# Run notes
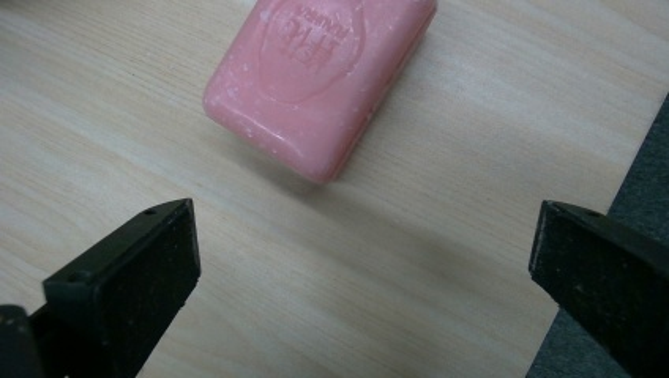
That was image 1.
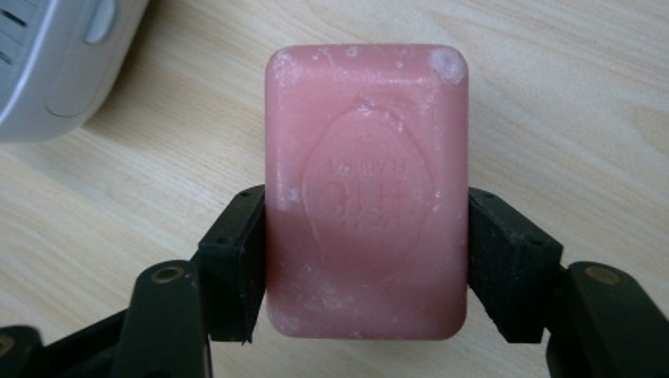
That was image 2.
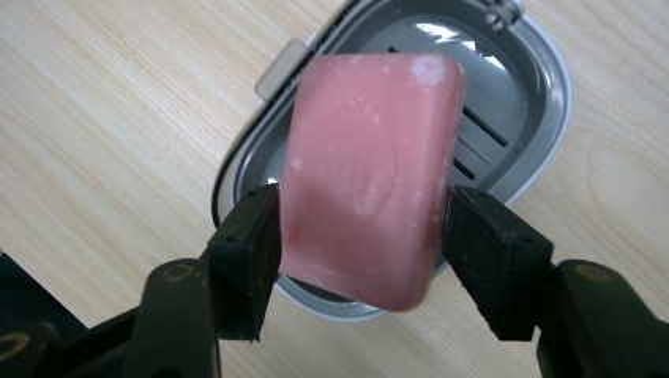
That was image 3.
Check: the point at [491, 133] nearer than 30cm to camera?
Yes.
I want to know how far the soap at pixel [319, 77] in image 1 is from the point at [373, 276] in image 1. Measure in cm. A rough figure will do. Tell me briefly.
Roughly 8cm.
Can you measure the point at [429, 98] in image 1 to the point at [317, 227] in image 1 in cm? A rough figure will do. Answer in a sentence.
The distance is about 7cm.
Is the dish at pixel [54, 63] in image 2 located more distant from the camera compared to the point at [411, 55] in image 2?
Yes.
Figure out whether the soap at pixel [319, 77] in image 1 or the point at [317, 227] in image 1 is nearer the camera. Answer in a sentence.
I'd say the soap at pixel [319, 77] in image 1.
